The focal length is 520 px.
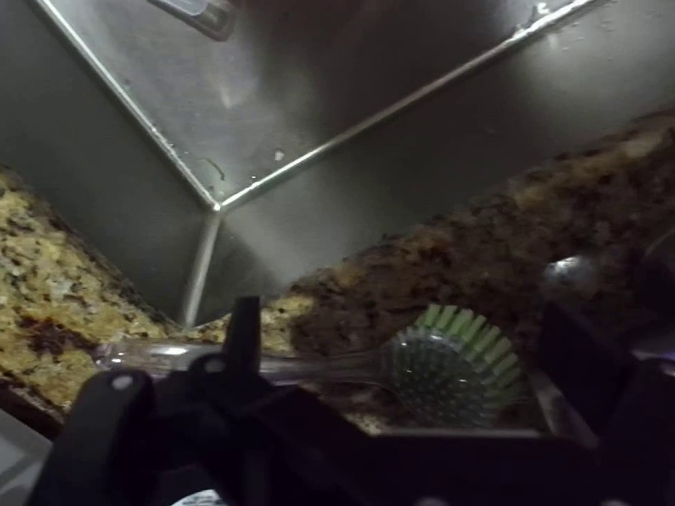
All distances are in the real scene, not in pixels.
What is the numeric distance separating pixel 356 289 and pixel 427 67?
170mm

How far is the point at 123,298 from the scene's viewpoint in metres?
0.266

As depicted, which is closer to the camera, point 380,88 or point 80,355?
point 80,355

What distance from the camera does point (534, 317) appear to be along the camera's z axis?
0.936ft

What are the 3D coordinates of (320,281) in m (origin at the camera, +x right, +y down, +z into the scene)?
(-0.009, 0.015, 0.267)

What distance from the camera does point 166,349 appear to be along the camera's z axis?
26.7 centimetres

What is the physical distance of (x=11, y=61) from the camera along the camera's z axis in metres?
0.271

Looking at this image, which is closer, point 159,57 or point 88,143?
point 88,143

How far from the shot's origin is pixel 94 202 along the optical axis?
0.921 ft

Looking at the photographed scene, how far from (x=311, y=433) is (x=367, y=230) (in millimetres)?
207

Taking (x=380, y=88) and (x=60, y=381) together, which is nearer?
(x=60, y=381)

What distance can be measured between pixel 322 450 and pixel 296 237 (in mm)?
247

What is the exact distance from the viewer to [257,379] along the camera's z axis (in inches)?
4.31

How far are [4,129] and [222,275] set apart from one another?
0.146 metres

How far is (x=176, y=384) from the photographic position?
0.114 m

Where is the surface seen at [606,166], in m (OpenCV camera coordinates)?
(0.118, -0.038, 0.234)

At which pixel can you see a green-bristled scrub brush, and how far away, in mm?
[439,373], 256 mm

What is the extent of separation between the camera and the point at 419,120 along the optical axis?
346 millimetres
